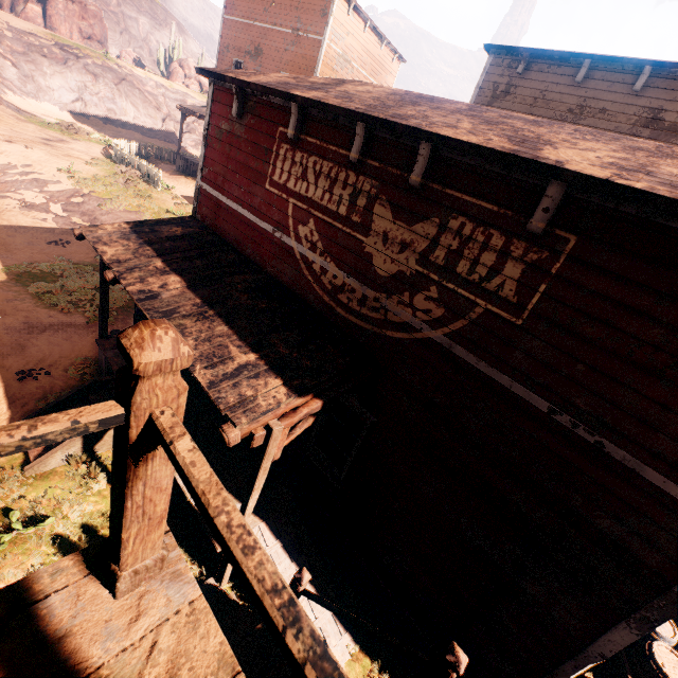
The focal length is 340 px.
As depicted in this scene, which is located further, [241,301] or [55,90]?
[55,90]

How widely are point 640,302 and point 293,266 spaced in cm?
473

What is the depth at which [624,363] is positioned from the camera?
3.22 meters

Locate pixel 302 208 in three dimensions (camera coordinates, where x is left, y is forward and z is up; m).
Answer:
(0.62, 5.74, 2.21)

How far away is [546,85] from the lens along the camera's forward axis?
33.5ft

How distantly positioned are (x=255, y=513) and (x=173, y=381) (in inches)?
226

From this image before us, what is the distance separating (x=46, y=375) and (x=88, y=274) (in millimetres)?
5476

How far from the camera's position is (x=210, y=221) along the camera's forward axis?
7.75 metres

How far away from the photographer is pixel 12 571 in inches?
190

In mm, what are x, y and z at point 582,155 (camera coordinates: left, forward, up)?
(-2519, 3512, 1904)

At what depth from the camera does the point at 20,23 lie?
29.4 m

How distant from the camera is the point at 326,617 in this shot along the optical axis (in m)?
5.48

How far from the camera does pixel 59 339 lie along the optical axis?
9.10m

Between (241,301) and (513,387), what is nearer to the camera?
(513,387)

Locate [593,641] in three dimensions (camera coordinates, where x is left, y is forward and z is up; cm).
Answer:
(-277, 368, -328)

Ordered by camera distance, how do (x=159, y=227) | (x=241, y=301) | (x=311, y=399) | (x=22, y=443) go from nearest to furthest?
1. (x=22, y=443)
2. (x=311, y=399)
3. (x=241, y=301)
4. (x=159, y=227)

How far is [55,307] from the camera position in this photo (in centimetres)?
998

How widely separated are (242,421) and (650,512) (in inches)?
163

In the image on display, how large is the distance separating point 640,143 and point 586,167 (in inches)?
74.5

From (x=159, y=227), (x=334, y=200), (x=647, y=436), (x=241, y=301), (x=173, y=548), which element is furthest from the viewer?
(x=159, y=227)

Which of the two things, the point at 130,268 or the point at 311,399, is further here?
the point at 130,268

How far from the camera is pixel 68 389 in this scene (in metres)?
7.90

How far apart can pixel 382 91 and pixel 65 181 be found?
53.7 feet
